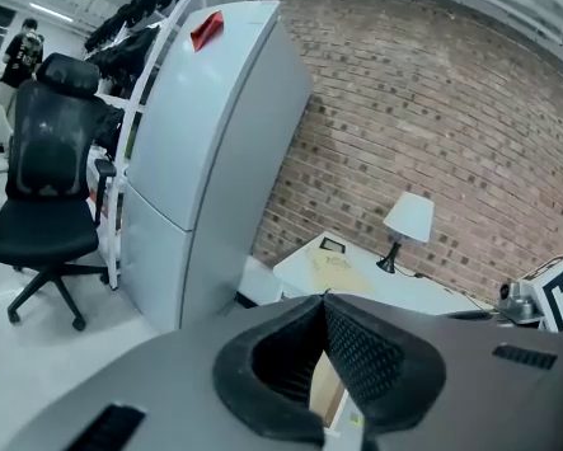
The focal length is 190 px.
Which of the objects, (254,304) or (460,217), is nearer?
(460,217)

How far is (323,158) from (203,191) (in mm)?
671

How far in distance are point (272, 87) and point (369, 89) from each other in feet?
1.938

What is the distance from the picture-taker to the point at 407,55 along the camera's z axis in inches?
27.39

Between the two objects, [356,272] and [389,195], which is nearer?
[356,272]

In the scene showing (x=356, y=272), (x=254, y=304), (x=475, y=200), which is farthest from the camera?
(x=254, y=304)

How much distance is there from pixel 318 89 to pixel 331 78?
0.105m

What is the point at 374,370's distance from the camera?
65mm

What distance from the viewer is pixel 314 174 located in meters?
1.057

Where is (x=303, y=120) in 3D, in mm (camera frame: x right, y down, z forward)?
(113, -628, 1036)

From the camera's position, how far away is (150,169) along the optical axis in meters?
0.728

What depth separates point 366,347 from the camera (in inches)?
2.77

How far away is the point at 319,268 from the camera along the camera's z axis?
0.540 m

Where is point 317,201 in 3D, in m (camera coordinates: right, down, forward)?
(0.202, -0.138, 1.075)

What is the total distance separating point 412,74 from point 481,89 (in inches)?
16.74

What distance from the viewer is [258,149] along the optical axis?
0.814m

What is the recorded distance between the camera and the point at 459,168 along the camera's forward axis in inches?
27.80

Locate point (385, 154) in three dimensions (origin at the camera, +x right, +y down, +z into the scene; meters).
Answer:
(0.543, -0.375, 0.869)

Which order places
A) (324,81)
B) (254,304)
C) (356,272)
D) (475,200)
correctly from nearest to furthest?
(356,272), (475,200), (324,81), (254,304)

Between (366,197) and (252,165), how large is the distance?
2.005 ft

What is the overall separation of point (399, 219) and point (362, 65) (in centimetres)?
92.2

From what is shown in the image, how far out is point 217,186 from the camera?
0.716 metres

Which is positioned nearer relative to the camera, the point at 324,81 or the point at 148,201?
the point at 148,201
